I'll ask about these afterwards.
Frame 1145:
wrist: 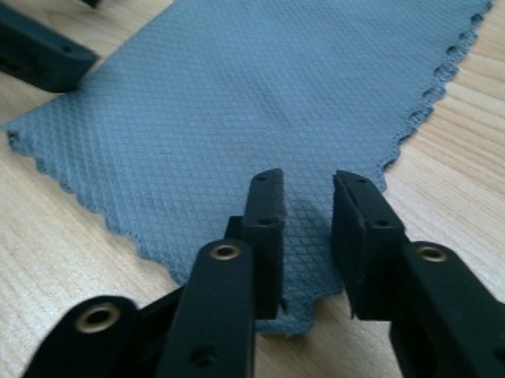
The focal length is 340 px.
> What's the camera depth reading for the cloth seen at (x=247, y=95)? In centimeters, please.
14.0 centimetres
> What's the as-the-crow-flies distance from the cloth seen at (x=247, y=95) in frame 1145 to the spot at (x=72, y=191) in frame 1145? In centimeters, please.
7.3 centimetres
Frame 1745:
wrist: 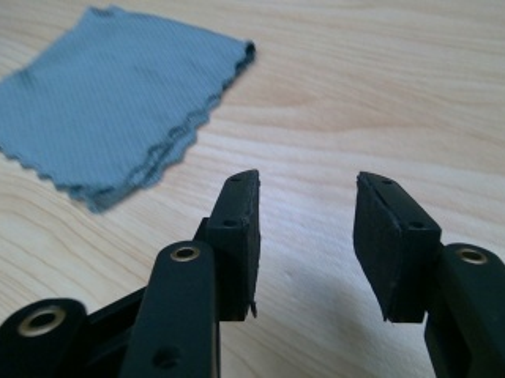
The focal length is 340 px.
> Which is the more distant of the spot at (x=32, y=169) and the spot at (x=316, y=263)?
The spot at (x=32, y=169)
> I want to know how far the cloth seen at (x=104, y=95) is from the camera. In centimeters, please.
20.6 centimetres
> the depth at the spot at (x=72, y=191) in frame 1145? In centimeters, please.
12.2 centimetres
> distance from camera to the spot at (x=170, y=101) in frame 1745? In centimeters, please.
19.1 centimetres
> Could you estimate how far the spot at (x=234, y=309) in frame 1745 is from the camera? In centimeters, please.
8.0 centimetres
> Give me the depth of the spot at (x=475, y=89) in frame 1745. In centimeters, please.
16.8 centimetres
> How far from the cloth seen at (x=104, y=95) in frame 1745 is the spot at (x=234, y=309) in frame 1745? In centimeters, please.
17.1 centimetres
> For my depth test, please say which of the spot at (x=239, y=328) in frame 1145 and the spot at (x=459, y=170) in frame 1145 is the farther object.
The spot at (x=459, y=170) in frame 1145
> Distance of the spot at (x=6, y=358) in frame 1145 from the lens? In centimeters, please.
10.1 centimetres
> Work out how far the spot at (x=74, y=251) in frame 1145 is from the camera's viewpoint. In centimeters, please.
11.5 centimetres
